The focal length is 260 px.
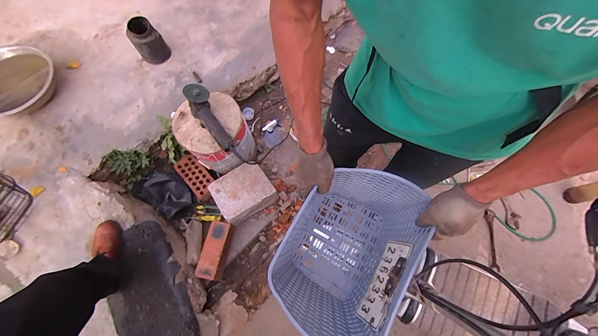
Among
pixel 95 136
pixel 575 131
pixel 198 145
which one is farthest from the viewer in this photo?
pixel 95 136

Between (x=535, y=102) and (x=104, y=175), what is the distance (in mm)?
1418

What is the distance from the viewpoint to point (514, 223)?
1.186 metres

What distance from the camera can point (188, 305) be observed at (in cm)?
100.6

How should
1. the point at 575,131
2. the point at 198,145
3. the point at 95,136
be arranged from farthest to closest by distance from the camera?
the point at 95,136 → the point at 198,145 → the point at 575,131

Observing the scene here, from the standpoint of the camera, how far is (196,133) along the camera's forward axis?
1.049 metres

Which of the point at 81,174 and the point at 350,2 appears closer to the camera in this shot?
the point at 350,2

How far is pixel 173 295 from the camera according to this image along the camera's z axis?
1005 mm

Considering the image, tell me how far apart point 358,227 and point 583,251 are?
1163 millimetres

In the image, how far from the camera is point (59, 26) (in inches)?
52.86

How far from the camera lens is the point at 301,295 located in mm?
585

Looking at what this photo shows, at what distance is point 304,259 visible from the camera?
0.707 metres

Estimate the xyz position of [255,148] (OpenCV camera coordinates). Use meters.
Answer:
(-0.229, -0.102, 1.360)

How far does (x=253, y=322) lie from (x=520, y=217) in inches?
50.94

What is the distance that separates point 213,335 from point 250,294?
206 millimetres

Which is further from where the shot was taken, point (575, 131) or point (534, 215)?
point (534, 215)

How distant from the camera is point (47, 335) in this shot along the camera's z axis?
561 mm

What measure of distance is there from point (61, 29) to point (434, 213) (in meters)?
1.902

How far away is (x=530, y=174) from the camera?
1.248 ft

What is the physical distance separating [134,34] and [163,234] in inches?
35.50

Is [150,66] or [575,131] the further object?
[150,66]

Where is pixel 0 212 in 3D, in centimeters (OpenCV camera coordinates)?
(-110.7, 16.4, 95.1)

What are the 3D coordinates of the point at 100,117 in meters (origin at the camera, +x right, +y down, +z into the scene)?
(-0.921, -0.235, 1.190)
